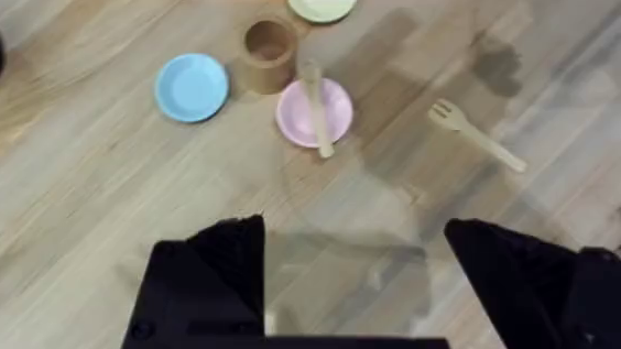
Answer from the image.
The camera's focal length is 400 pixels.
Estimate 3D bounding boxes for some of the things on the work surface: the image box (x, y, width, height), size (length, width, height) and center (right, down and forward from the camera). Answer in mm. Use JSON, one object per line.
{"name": "brown cup", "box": [238, 15, 59, 80], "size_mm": [60, 57, 57], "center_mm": [-45, -119, 425]}

